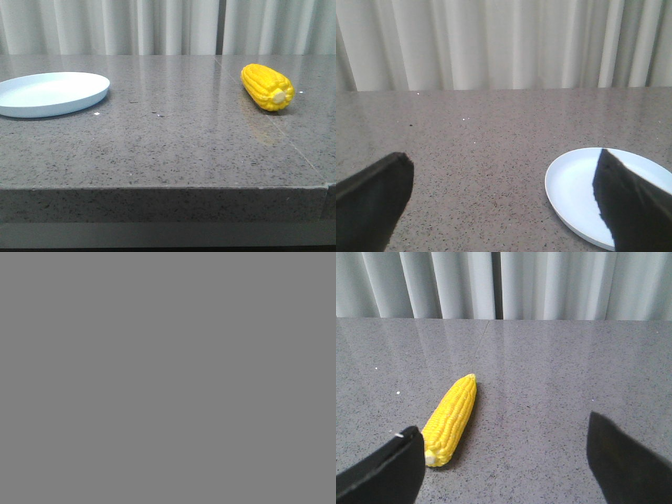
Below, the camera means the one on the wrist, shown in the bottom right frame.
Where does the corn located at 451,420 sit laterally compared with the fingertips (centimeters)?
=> left: 7.0cm
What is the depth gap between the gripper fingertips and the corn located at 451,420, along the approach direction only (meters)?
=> 0.192m
